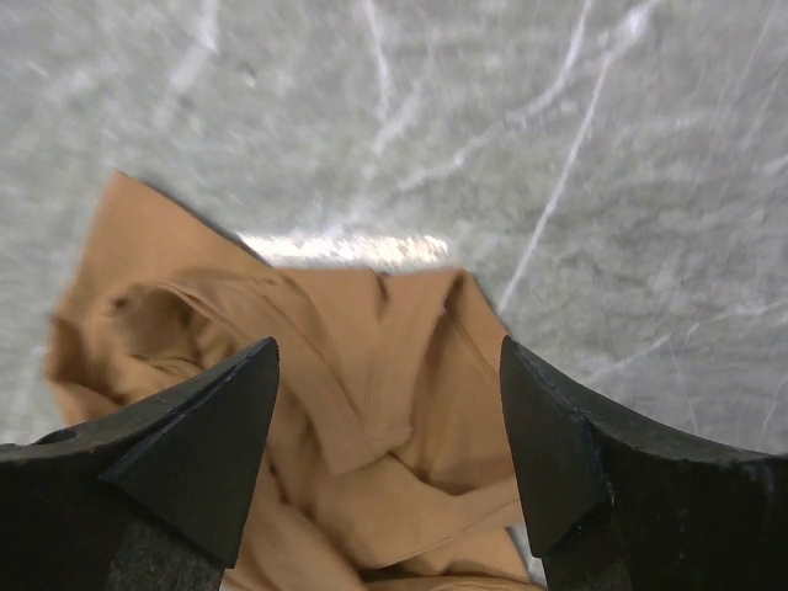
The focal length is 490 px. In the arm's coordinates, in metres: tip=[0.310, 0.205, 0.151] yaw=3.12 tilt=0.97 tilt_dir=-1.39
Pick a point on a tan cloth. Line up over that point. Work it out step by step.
Tan cloth: pixel (387, 473)
Spot straight below the gripper: (459, 341)
Offset right in the picture ~ -0.037 m
Offset up in the picture ~ -0.072 m
Picture right, in the arm's axes = (cos(yaw), sin(yaw)) = (cos(3.12), sin(3.12)) = (-1.000, 0.022)
Picture up, in the arm's axes = (-sin(yaw), cos(yaw)) = (-0.022, -1.000)
Move = offset right * picture right + offset up * picture up = -0.037 * (-1.000, 0.022) + (-0.072) * (-0.022, -1.000) = (0.039, 0.071) m
New position = tip + move = (0.310, 0.205) + (0.039, 0.071) = (0.349, 0.276) m
Length of the move = sqrt(0.039**2 + 0.071**2) = 0.081 m
Lined up before moving (within 0.02 m)? 0.081 >= 0.02, so no
